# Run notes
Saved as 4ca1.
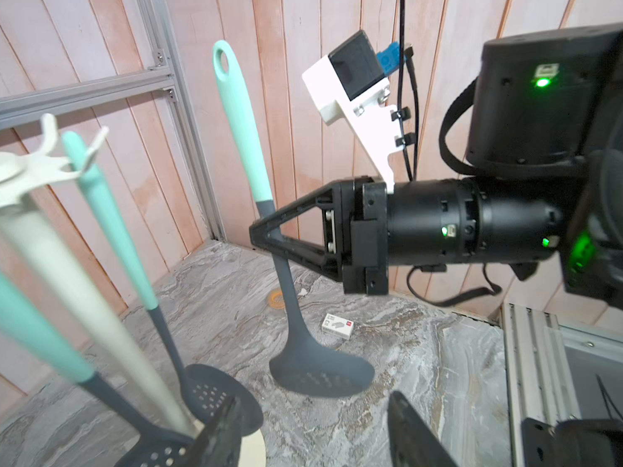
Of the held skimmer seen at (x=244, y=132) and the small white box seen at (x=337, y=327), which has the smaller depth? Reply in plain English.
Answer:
The held skimmer is in front.
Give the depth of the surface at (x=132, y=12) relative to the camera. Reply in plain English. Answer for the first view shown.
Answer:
About 21.0 inches.
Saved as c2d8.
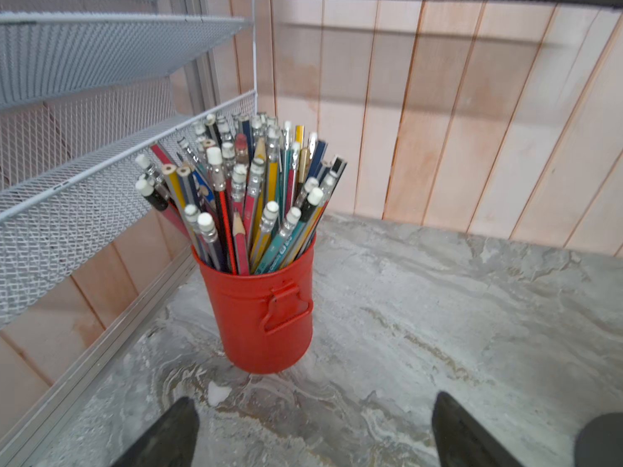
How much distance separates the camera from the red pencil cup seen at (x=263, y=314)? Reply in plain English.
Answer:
Looks like 8.0 inches.
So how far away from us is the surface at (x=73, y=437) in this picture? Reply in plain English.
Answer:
8.0 inches, roughly.
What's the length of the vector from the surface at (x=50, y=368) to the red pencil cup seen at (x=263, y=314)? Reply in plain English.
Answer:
Around 9.4 inches.
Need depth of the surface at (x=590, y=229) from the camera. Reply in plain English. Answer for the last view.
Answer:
It's 15.6 inches away.
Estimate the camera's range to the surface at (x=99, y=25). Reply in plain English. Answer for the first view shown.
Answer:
Looks like 19.4 inches.
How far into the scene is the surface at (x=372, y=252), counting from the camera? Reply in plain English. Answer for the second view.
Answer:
It's about 14.8 inches away.
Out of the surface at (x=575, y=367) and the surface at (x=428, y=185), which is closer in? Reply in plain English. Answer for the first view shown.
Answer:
Going with the surface at (x=428, y=185).
